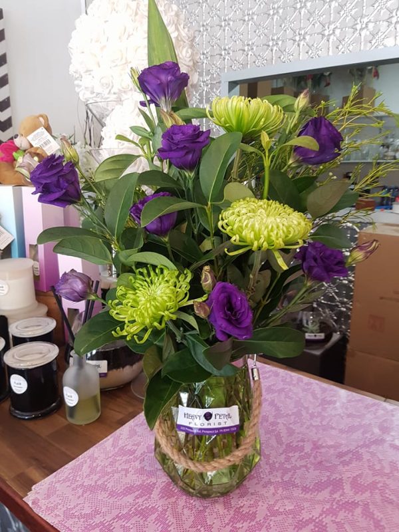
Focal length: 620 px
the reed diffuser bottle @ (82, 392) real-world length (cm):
12.7
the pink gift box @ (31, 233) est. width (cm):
9.2
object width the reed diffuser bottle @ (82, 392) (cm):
6.2
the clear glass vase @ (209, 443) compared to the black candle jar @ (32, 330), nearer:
clear glass vase
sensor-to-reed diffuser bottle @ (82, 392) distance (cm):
105.3
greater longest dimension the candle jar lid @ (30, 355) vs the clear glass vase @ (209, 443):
clear glass vase
